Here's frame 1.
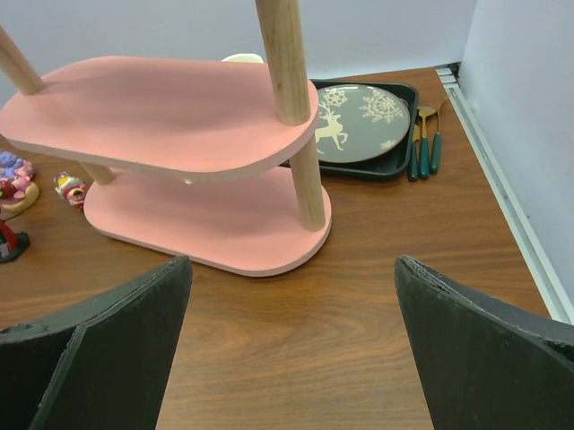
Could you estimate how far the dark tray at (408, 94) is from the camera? around 620 millimeters
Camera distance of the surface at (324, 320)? around 403 millimeters
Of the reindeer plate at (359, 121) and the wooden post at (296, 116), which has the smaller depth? the wooden post
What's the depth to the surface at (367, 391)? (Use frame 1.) around 350 millimeters
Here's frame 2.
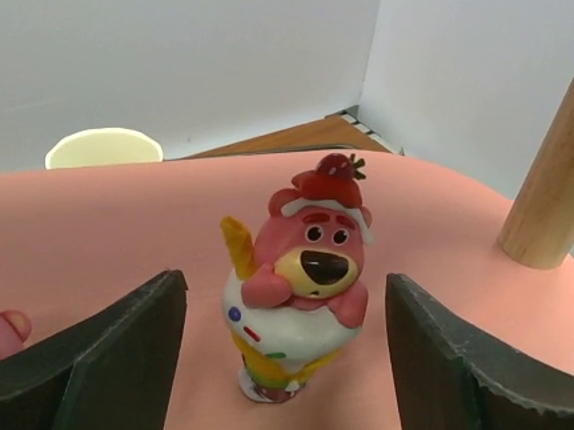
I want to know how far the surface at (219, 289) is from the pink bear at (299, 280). around 83 millimeters
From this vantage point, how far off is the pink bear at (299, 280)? around 124 millimeters
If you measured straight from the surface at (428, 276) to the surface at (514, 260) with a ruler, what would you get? around 45 millimeters
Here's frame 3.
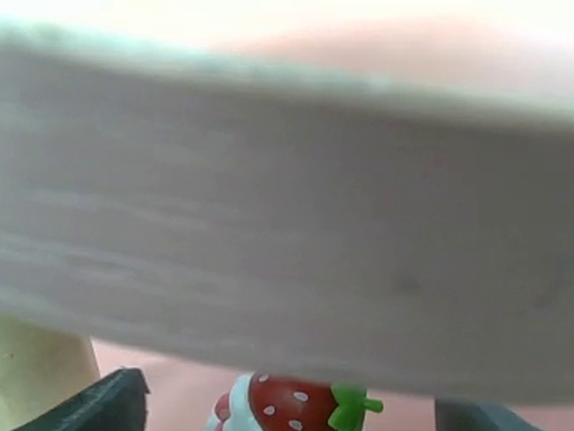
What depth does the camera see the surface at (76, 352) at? around 154 millimeters
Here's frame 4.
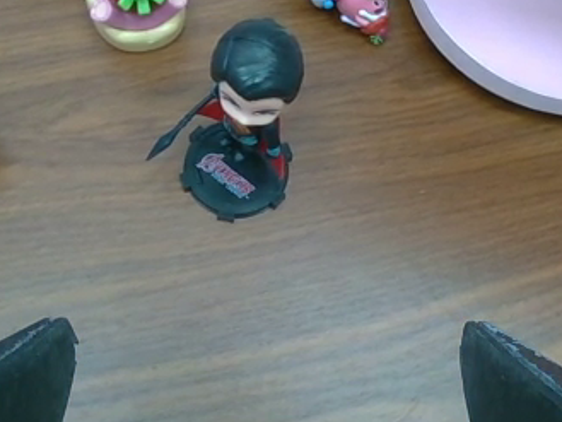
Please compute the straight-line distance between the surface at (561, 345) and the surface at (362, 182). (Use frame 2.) around 116 millimeters
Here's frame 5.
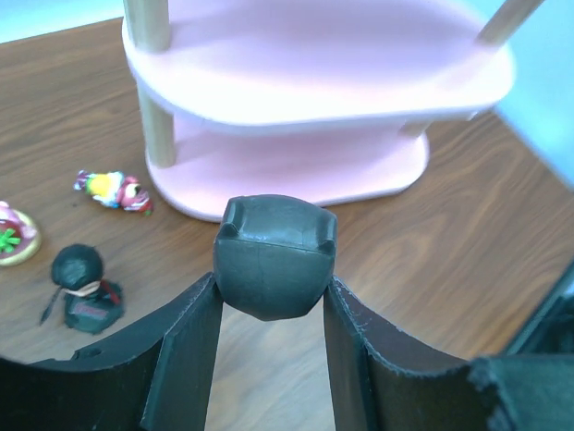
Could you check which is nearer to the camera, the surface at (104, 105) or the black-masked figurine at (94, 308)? the black-masked figurine at (94, 308)
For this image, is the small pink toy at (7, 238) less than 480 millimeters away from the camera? yep
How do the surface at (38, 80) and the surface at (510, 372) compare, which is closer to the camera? the surface at (510, 372)
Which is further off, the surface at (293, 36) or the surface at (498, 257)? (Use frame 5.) the surface at (498, 257)
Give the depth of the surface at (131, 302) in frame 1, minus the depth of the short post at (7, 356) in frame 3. -42 millimeters
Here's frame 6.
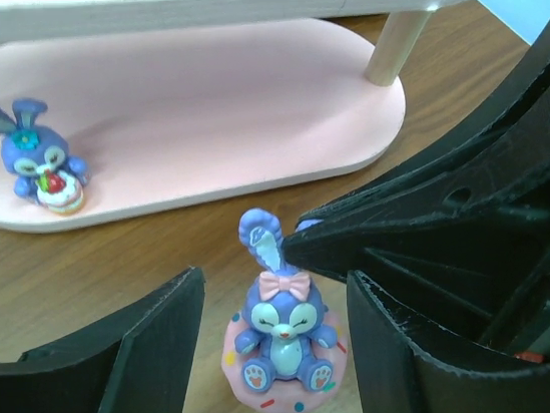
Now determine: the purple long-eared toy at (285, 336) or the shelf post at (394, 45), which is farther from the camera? the shelf post
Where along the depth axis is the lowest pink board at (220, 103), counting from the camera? around 340 millimeters
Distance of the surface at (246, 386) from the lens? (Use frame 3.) around 130 millimeters
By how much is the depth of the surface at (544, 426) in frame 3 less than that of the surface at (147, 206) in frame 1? 323 millimeters
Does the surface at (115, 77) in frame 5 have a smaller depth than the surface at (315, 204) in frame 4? nope
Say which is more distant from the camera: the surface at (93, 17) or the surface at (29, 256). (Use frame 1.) the surface at (93, 17)
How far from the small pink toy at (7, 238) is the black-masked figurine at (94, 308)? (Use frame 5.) around 100 millimeters
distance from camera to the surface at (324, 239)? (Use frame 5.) around 116 millimeters
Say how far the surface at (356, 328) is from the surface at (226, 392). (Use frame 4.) around 70 millimeters
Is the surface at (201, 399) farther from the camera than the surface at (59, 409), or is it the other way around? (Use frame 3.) the surface at (201, 399)
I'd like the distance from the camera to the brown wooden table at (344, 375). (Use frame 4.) around 318 millimeters
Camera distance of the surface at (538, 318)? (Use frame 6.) around 98 millimeters
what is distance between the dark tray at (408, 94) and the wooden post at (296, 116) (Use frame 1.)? around 391 millimeters
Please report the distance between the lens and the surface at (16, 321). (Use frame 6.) around 272 millimeters
